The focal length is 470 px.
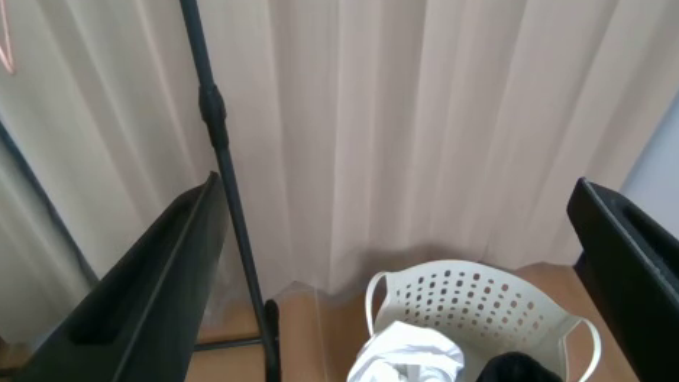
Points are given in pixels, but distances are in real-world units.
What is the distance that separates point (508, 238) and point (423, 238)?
0.278 meters

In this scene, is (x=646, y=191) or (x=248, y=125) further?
(x=646, y=191)

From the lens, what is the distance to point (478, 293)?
1143 mm

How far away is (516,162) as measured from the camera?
3.725 feet

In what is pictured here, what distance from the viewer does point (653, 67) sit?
97.7cm

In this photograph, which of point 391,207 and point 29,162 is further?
point 391,207

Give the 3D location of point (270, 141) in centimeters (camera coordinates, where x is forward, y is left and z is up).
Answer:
(105.7, 14.7, 10.8)

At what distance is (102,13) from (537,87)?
0.814 m

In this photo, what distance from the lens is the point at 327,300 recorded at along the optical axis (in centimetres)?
140.6

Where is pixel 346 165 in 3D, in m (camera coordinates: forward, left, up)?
(1.056, -0.021, 0.054)

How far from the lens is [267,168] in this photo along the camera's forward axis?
1.103 meters

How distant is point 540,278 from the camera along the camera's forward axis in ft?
4.772

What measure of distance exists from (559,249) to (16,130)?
1397mm

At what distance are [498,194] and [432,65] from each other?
1.563 ft

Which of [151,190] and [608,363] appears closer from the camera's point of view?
[151,190]

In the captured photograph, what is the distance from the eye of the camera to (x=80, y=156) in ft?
3.150

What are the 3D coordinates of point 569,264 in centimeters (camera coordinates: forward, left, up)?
(146.8, -74.6, -23.6)

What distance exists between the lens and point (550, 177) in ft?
3.893

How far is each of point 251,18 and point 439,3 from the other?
0.324 metres

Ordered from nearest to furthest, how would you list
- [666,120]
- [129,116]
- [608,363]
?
1. [129,116]
2. [666,120]
3. [608,363]

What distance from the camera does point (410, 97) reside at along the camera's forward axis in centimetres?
93.9

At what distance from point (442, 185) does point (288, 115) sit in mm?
421

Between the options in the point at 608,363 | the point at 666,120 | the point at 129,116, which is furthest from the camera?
the point at 608,363
